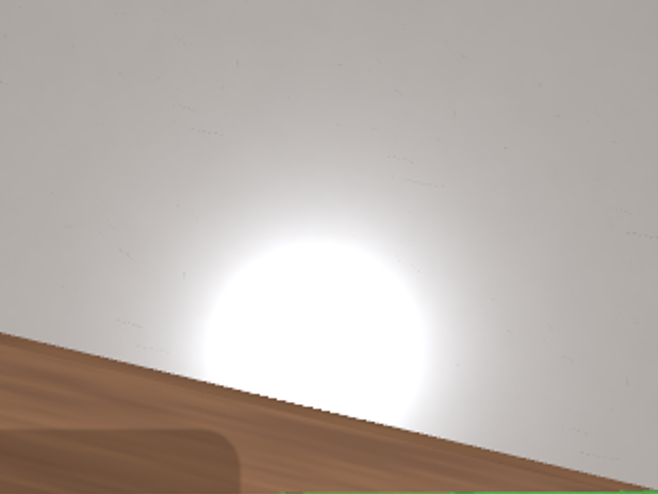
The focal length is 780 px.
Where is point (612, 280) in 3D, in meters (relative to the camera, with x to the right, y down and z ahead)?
(0.364, 0.047, 1.064)

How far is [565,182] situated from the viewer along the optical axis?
108.4 cm

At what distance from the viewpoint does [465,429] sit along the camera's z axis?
3.287 ft

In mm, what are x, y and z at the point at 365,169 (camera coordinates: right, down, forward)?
(45, -99, 1057)

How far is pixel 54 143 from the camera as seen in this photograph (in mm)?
1017

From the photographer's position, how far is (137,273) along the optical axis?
0.995 meters

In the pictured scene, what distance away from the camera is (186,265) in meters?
1.004

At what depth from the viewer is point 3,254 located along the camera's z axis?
38.57 inches

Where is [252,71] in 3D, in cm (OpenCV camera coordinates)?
(-10.4, -22.9, 106.7)

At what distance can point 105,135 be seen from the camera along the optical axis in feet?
3.369

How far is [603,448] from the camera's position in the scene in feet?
3.338

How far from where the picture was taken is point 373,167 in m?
1.059
